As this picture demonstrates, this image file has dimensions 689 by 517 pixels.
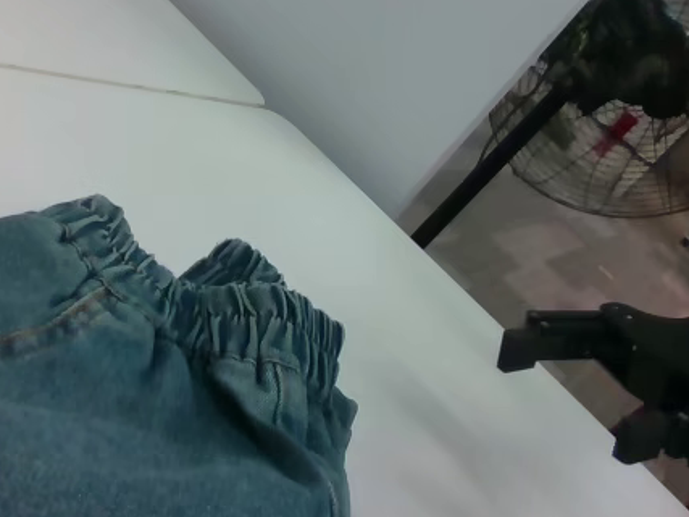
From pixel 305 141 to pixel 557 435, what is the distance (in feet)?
1.101

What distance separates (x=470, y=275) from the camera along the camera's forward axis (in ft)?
9.377

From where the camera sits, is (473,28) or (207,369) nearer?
(207,369)

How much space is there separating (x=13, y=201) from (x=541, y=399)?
1.435 ft

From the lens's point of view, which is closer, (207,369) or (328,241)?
(207,369)

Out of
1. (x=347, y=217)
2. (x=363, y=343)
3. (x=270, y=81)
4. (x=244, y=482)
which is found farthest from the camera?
(x=270, y=81)

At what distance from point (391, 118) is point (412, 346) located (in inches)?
12.97

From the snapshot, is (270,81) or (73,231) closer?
(73,231)

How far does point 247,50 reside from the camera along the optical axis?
95.9cm

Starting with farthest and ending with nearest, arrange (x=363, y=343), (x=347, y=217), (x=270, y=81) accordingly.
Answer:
(x=270, y=81) > (x=347, y=217) > (x=363, y=343)

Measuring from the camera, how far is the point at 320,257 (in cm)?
66.3

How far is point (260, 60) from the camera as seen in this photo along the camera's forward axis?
3.138 ft

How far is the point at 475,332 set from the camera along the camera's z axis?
30.02 inches

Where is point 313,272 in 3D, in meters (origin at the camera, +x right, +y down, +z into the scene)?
(-0.020, 0.009, 0.633)

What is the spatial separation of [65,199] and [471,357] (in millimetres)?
338

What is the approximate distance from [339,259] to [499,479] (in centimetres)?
18.8

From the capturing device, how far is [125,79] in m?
0.675

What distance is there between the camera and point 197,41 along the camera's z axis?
0.884 metres

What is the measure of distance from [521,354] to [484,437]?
0.101m

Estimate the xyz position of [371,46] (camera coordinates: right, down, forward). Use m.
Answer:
(0.026, -0.198, 0.916)

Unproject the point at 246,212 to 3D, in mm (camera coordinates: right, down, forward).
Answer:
(-64, -30, 637)

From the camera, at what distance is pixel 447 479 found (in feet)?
1.751

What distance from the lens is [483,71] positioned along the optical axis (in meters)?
0.885
